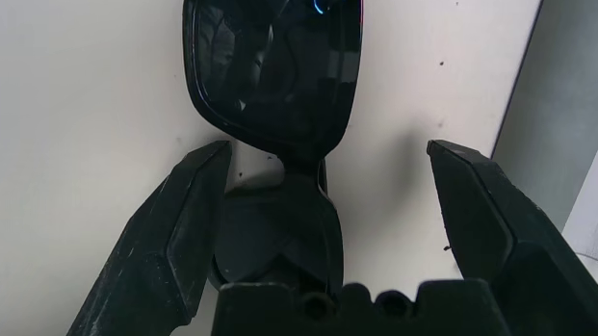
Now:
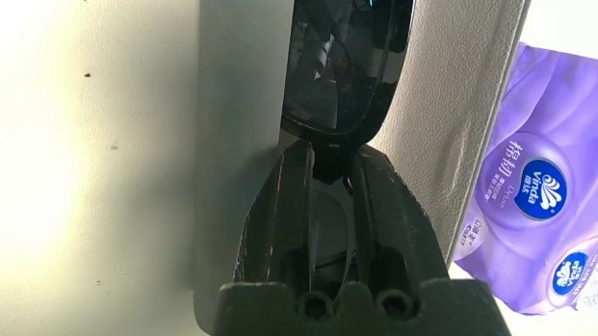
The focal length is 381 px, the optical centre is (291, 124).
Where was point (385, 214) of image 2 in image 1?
on the gripper
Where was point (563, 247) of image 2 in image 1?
out of view
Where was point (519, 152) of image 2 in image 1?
out of view
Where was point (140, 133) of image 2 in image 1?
[463, 118]
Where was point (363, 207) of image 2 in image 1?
on the gripper
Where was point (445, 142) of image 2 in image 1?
out of view
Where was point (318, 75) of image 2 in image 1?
moved
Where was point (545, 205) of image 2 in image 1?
out of view
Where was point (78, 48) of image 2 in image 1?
[445, 47]
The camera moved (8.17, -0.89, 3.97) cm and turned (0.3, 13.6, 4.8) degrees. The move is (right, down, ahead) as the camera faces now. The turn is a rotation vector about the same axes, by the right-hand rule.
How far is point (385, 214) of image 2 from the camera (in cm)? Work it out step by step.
Same point in image 1: it moves with the camera, so can't triangulate
Depth ≈ 8.7 cm
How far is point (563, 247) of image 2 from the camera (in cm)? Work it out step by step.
Same point in image 1: out of view, so can't triangulate
Depth ≈ 16.3 cm
